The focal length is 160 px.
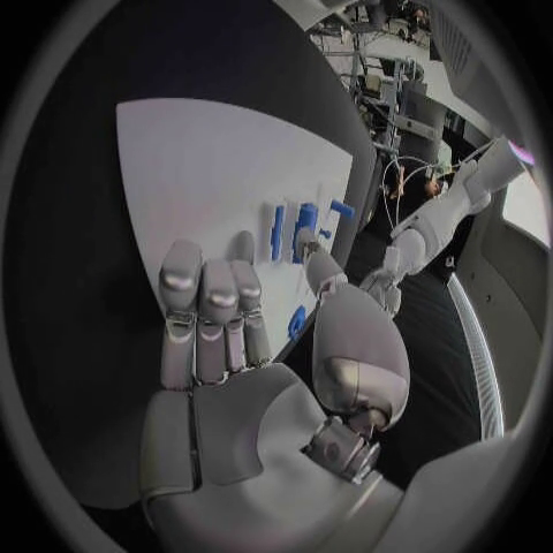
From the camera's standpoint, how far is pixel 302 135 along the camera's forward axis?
0.465 feet

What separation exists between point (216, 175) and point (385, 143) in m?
1.36

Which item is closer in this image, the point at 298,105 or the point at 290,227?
the point at 298,105

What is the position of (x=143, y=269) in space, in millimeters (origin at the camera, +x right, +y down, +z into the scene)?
(-88, -4, 83)

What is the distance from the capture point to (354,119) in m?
0.23

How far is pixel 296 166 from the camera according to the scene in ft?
0.51

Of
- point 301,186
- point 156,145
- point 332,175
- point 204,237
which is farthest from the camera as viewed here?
point 332,175

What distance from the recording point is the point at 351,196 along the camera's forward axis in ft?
1.25

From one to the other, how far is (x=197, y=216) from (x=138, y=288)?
0.195 ft

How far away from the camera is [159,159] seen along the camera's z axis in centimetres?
6.3

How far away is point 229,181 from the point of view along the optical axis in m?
0.11

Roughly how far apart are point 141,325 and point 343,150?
0.36 meters

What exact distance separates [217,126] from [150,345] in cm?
14.7

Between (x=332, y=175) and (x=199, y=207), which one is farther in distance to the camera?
(x=332, y=175)

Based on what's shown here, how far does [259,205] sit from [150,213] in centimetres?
9.4

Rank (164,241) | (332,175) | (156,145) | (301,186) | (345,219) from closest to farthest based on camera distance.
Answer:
(156,145), (164,241), (301,186), (332,175), (345,219)

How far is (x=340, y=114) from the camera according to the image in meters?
0.18

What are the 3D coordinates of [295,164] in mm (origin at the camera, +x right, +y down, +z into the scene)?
(25, -99, 152)

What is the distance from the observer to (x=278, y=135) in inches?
4.68

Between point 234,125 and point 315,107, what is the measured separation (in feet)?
0.40

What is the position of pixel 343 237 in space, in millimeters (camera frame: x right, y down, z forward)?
(235, -101, 474)

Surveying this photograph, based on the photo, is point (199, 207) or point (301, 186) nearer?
point (199, 207)

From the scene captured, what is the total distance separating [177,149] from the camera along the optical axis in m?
0.07
